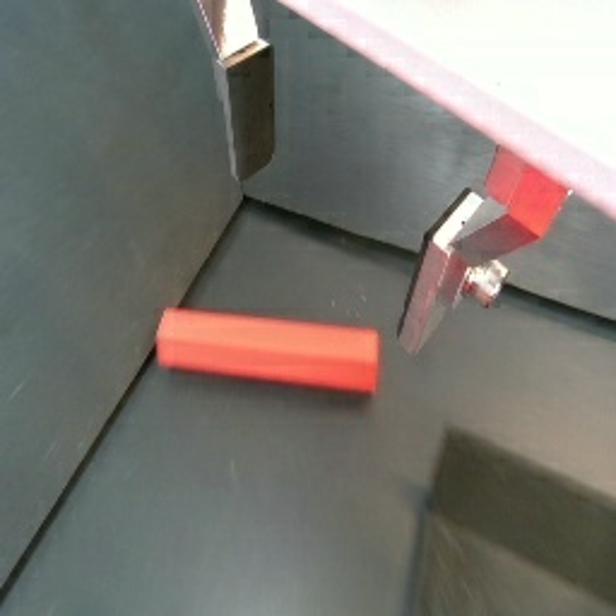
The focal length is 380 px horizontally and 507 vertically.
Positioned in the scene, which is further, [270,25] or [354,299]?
[270,25]

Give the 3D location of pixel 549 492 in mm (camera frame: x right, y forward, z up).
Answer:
(129, 192, -70)

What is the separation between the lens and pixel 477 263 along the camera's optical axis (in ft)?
0.338

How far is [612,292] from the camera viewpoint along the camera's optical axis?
0.876 ft

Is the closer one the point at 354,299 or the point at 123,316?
the point at 123,316

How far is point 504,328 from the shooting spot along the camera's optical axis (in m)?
0.280

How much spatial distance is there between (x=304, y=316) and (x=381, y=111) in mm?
141

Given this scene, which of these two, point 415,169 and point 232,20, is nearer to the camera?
point 232,20

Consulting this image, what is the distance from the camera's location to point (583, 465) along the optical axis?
0.230m

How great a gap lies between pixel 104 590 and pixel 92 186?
196mm

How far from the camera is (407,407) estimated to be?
255mm

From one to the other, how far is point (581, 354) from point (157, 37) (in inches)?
14.83

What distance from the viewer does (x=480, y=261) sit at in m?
0.103

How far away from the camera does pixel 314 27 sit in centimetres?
31.9

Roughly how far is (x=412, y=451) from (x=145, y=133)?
0.869 feet

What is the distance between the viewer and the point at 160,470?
0.797ft

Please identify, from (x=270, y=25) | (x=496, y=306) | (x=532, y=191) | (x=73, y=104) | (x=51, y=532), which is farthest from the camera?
(x=270, y=25)

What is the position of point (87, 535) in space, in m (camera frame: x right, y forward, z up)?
(-0.129, 0.226, -0.102)

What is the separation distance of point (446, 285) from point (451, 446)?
12.0 centimetres

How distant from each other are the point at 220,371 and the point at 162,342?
4.2 cm

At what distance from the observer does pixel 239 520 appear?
22.6 cm

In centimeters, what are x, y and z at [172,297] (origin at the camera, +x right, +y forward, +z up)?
(-10.1, 29.5, 0.8)

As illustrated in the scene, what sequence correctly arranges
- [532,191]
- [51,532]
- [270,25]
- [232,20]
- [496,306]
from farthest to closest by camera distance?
[270,25], [496,306], [51,532], [232,20], [532,191]
